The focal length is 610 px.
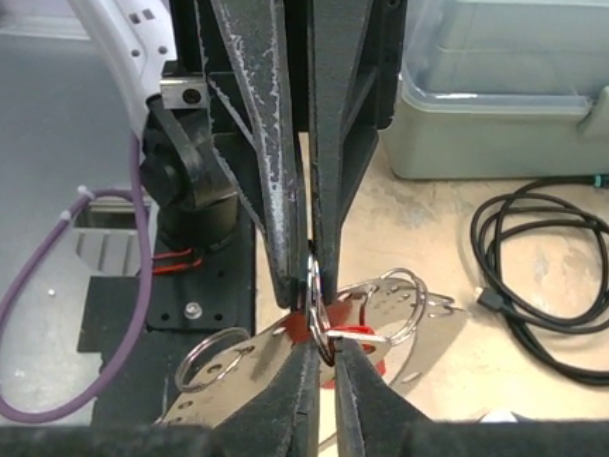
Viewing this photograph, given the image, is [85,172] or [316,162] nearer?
[316,162]

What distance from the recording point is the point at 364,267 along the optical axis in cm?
53.4

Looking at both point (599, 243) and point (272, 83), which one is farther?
point (599, 243)

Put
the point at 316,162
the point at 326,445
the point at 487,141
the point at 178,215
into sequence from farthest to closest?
the point at 487,141
the point at 178,215
the point at 316,162
the point at 326,445

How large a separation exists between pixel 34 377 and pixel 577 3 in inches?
19.26

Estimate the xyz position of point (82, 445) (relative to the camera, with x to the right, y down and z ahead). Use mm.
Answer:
(-12, 12, 35)

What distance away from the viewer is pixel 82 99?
0.617 m

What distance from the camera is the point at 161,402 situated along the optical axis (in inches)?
17.28

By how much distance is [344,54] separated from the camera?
0.476 feet

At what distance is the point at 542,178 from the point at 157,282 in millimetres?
391

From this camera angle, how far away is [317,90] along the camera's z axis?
0.144 metres

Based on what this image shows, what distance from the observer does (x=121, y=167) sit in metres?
0.570

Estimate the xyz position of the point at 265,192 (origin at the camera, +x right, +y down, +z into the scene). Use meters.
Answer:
(-0.009, -0.008, 0.144)

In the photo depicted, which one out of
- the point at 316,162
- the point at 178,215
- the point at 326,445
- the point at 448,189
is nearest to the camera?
the point at 326,445

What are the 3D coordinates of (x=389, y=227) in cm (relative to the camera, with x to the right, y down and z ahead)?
(7.9, -0.1, 56.4)

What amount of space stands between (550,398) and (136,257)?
352 millimetres

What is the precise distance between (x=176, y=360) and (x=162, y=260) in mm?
87

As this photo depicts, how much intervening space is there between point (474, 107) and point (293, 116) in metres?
0.389

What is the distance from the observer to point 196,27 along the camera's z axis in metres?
0.196

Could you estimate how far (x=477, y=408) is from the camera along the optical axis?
1.521 ft

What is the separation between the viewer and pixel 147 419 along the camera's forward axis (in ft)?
1.415

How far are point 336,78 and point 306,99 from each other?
12 millimetres

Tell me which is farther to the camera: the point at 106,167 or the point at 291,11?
the point at 106,167
